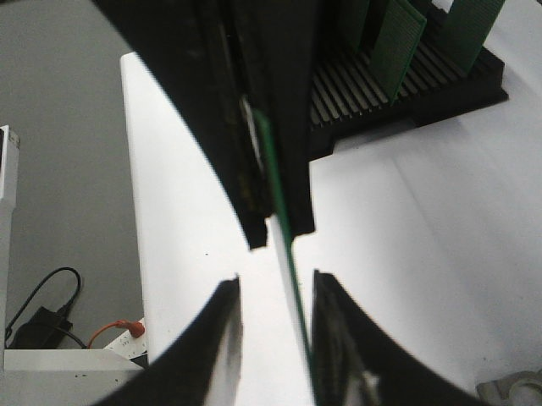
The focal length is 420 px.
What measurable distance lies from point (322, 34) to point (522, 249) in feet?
0.964

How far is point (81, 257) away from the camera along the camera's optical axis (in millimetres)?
1253

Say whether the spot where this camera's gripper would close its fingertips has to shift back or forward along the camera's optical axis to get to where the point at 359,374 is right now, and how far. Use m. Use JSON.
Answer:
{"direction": "back", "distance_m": 0.047}

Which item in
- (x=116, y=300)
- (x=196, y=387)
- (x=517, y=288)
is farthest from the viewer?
(x=116, y=300)

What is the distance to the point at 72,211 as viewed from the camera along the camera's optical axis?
1.356 m

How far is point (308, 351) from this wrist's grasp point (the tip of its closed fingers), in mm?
17

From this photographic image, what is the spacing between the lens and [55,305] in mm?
1178

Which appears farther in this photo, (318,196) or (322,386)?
(318,196)

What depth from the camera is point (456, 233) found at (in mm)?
334

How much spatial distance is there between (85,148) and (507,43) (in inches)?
54.94

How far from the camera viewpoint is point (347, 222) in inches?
13.97

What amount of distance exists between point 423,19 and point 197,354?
1.074ft

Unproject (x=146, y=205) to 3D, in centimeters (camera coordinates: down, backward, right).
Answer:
(1.1, -39.8, -11.6)

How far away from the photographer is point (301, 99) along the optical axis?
8.7 cm

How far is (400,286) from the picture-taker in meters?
0.317

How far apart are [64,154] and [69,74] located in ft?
1.498

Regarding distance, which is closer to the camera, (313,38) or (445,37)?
(313,38)

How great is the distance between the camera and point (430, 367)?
28.4 centimetres

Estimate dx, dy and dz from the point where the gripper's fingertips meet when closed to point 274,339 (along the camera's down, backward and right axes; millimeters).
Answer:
(77, -194, 2)

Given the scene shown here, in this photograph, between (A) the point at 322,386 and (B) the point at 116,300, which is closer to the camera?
(A) the point at 322,386

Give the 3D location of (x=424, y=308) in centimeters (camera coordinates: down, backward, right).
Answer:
(8.4, -30.6, 11.4)

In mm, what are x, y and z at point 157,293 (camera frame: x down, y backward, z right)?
(83, -345, -91)

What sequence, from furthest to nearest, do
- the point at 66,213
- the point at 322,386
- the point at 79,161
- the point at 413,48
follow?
1. the point at 79,161
2. the point at 66,213
3. the point at 413,48
4. the point at 322,386

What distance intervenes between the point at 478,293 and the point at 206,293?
0.675 ft

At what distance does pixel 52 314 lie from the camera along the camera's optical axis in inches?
44.52

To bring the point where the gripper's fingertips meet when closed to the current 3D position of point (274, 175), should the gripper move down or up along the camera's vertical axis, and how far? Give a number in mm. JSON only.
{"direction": "up", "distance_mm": 36}

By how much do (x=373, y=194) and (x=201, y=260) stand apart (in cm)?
15.9
